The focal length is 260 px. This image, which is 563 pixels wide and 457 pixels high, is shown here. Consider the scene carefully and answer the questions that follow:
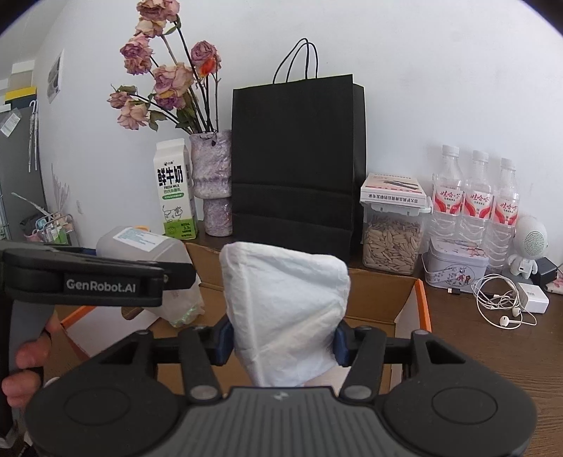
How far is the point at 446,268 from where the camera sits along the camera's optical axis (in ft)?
1.178

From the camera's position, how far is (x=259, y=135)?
0.460 metres

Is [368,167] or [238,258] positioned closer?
[238,258]

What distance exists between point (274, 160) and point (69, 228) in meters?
1.676

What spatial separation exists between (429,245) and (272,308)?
1.325 ft

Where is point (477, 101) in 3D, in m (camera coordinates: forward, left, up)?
(0.325, -0.367, 0.288)

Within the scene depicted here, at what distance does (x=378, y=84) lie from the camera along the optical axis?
0.409m

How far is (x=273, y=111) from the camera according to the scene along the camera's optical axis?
0.430 metres

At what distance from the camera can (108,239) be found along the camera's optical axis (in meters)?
0.181

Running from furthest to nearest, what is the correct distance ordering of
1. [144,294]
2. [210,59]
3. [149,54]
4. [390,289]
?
[149,54]
[210,59]
[390,289]
[144,294]

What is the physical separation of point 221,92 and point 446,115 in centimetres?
52.2

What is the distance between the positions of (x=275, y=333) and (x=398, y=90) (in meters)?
0.505

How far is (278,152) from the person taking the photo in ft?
1.491

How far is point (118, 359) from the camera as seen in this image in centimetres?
7.0

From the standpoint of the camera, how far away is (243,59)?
0.502 meters

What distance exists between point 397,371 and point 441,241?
276mm

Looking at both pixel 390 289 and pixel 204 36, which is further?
pixel 204 36

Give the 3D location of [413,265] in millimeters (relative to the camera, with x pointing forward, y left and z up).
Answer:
(406, -223, -21)

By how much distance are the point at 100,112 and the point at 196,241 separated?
36.45 inches

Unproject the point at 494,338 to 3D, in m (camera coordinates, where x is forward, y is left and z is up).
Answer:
(0.250, -0.282, -0.113)

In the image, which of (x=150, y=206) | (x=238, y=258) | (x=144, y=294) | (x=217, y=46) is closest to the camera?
(x=238, y=258)

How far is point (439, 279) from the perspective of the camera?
1.200ft

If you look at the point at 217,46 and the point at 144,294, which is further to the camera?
the point at 217,46
